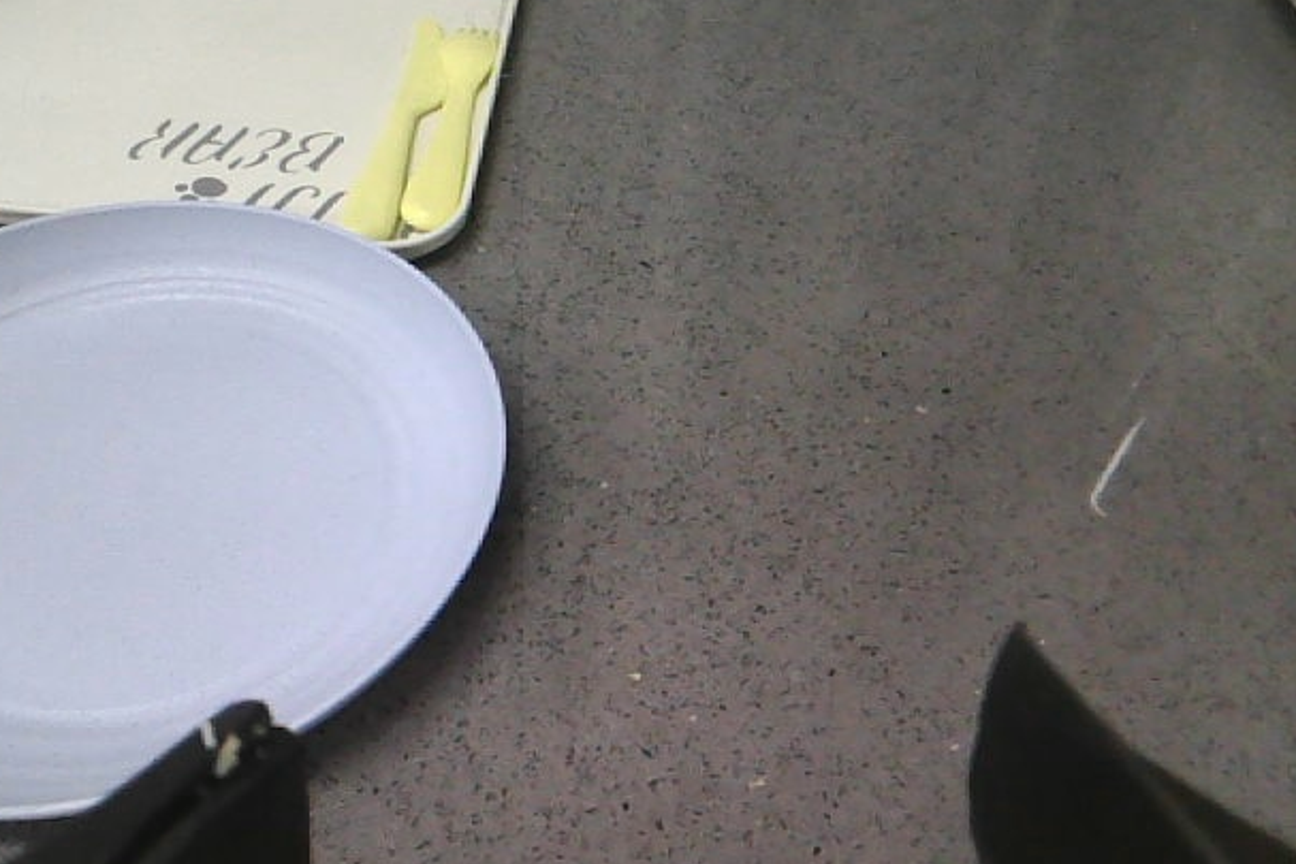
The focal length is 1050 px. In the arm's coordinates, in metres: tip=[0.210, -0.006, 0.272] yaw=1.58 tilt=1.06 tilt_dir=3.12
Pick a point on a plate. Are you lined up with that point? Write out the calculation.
Plate: pixel (220, 421)
Going straight down, the gripper lands: below the image
Gap right in the image ≈ -0.127 m
Gap up in the image ≈ 0.193 m
Image right, in the arm's axes = (cos(yaw), sin(yaw)) = (cos(1.58), sin(1.58)) = (-0.009, 1.000)
Image up, in the arm's axes = (-sin(yaw), cos(yaw)) = (-1.000, -0.009)
Move = gap right × image right + gap up × image up = -0.127 × (-0.009, 1.000) + 0.193 × (-1.000, -0.009) = (-0.192, -0.129) m
Target = tip + move = (0.210, -0.006) + (-0.192, -0.129) = (0.018, -0.135) m
Length of the move = √((-0.192)² + (-0.129)²) = 0.231 m
Lined up (within 0.02 m)? 0.231 ≥ 0.02, so no
